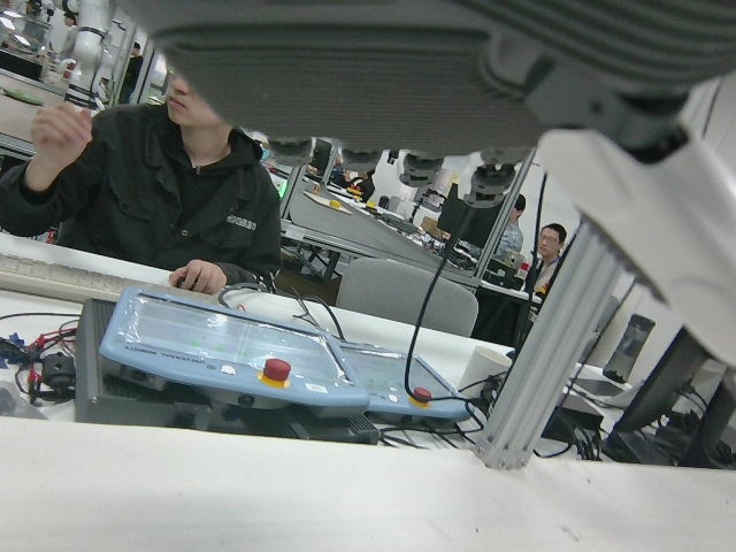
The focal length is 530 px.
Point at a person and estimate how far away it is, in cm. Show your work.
Pixel: (151, 194)
Endpoints: (31, 133), (278, 212)
Size in the image = sqrt((278 - 31)**2 + (212 - 133)**2) = 259 px
Real size ~ 57.7 cm
Distance = focal length * real size / size in the image = 530 * 57.7 / 259 = 118.1 cm
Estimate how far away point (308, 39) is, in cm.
8.0
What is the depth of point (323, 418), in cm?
60.5
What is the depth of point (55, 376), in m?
0.577
